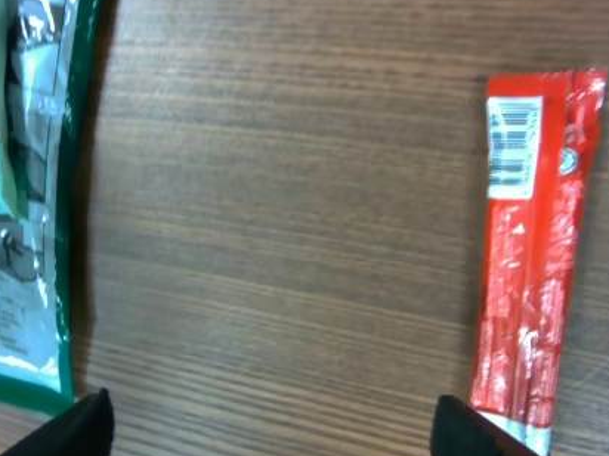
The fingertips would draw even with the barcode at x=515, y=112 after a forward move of 0.086 m.
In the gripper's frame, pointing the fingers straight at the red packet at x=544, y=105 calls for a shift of 0.085 m to the right and 0.048 m up.
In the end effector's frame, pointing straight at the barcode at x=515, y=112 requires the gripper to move up.
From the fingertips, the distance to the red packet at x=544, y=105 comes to 0.128 m.
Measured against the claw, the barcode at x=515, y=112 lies right.
